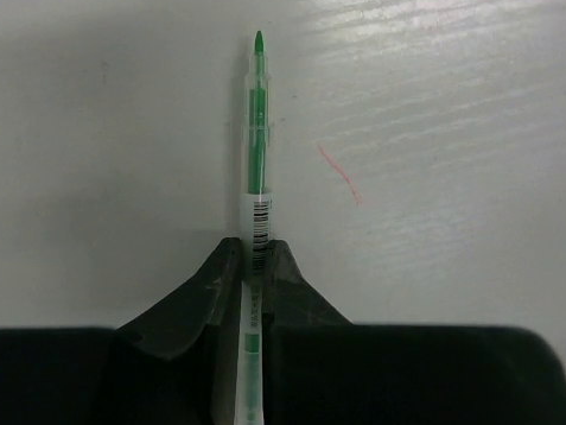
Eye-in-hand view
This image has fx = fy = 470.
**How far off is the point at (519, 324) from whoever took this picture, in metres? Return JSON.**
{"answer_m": 0.17}

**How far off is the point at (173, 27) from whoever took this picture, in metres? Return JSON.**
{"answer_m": 0.13}

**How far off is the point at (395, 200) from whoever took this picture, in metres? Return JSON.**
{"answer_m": 0.15}

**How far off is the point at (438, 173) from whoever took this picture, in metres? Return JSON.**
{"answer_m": 0.15}

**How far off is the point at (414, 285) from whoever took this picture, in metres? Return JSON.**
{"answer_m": 0.16}

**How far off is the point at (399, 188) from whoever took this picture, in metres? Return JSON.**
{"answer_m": 0.15}

